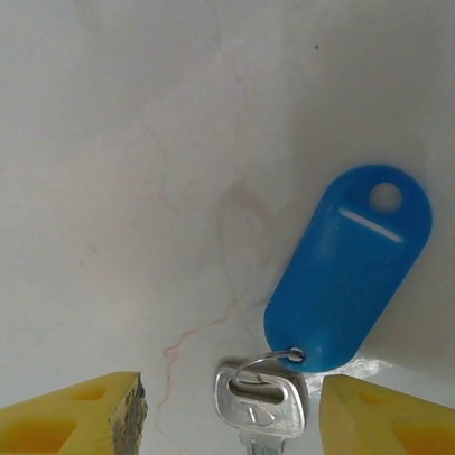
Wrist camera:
<question>If a laser pointer held at the key @ (261, 404) put its dot on the blue tag @ (351, 269), in which direction across the image was it shining, right or left?</question>
<answer>right</answer>
<question>In a horizontally flipped copy of this image, which side of the key @ (261, 404) would the blue tag @ (351, 269) be on, left or right?</question>
<answer>left</answer>
